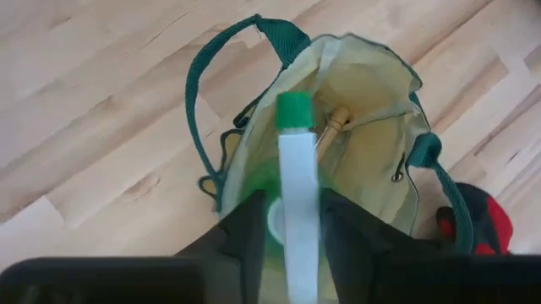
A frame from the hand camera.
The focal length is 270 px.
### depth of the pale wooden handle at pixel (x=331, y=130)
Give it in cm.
30.5 centimetres.

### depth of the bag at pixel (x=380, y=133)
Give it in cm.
25.2 centimetres.

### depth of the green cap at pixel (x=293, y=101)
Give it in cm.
10.4 centimetres.

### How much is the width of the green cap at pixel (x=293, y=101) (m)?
0.013 metres.

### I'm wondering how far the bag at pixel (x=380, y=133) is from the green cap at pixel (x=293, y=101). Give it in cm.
17.5 centimetres.

